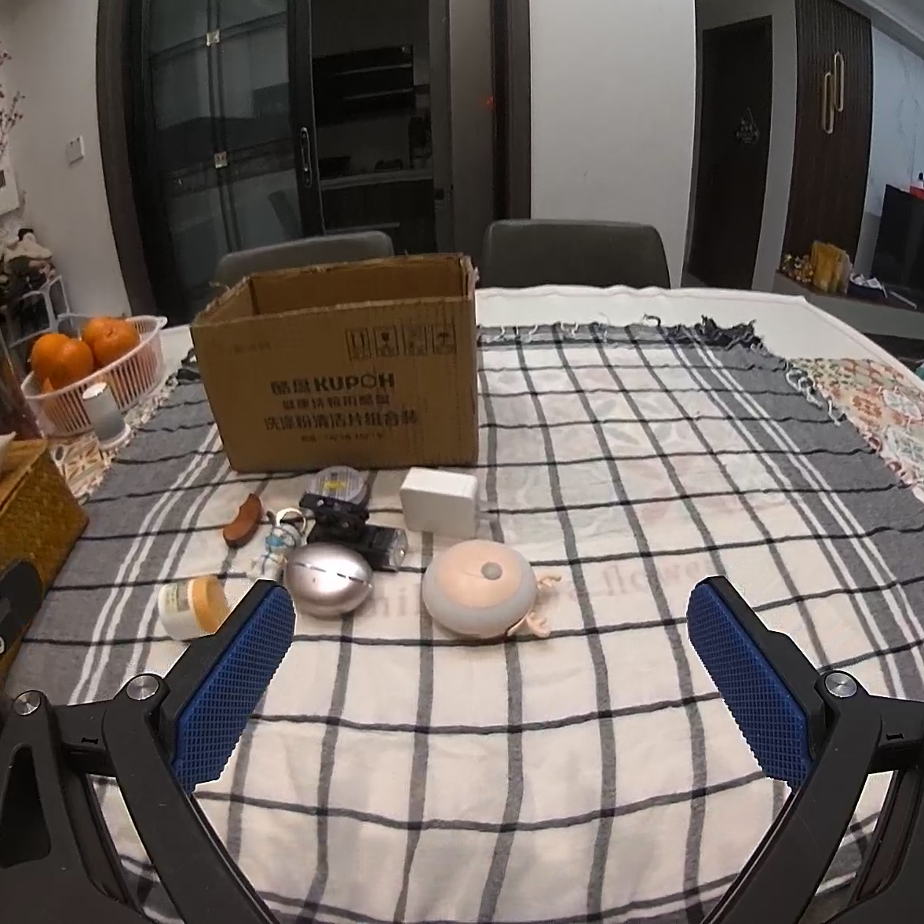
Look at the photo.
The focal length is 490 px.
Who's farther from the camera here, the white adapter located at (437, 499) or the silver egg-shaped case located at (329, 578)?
the white adapter
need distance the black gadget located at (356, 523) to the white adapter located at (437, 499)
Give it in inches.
2.3 inches
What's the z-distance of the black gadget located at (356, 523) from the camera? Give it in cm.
31.6 centimetres
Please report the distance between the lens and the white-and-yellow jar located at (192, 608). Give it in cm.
25.1 centimetres
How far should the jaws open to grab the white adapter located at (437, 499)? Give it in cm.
5.8 centimetres
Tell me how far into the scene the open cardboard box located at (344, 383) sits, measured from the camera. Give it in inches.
14.1 inches
